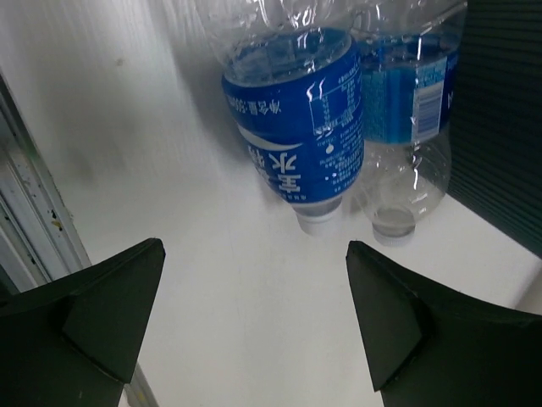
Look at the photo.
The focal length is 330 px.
Input: Is the camera closer to the spot at (390,175) than to the spot at (177,376)? Write 1 for yes and 0 for no.
Output: 1
Input: How far does the spot at (209,263) lie from the point of view of this shot, in cm?
Output: 24cm
Input: Farther one, the spot at (159,86) or the spot at (278,137)?
Output: The spot at (159,86)
Input: Camera distance of the spot at (439,175), in cm?
Output: 21cm
Input: is the camera less than 13cm away from the spot at (399,137)
Write 1 for yes and 0 for no.
Output: 0
